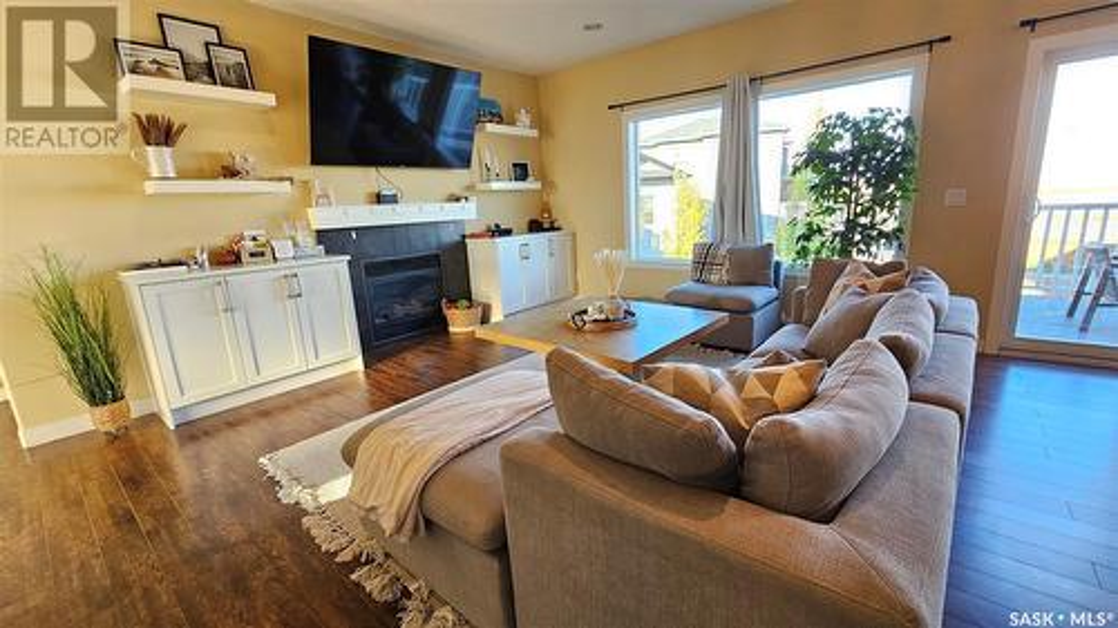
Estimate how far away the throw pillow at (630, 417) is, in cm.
98.4
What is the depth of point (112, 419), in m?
2.86
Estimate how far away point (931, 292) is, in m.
2.19
